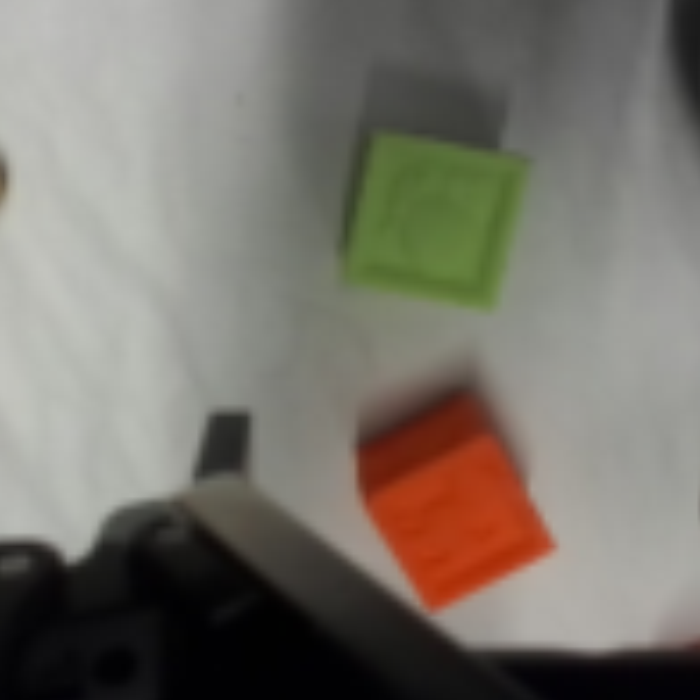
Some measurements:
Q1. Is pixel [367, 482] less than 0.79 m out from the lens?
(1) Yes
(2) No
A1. 1

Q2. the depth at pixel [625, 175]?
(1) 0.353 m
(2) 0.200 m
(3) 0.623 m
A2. 1

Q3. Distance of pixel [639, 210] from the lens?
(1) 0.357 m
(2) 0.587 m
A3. 1

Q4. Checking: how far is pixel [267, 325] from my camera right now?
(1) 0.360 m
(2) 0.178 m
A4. 1

